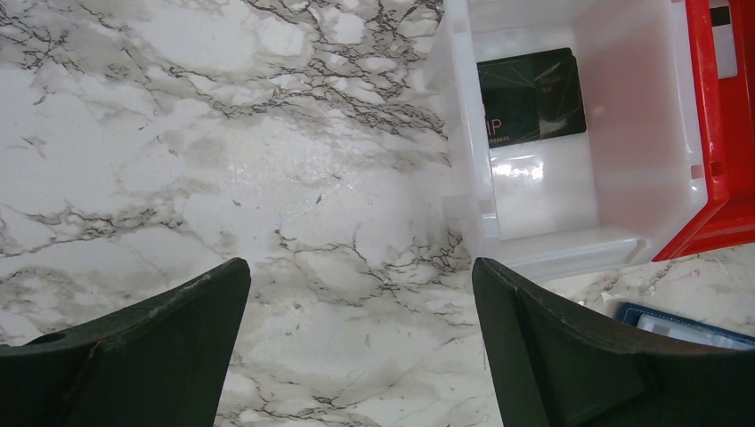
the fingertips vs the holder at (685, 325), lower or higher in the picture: higher
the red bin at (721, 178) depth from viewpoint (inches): 7.6
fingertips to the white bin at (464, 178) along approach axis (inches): 2.6
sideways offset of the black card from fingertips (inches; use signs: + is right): 4.4
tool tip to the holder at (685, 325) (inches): 10.4
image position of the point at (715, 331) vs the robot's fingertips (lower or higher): lower
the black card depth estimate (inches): 10.4
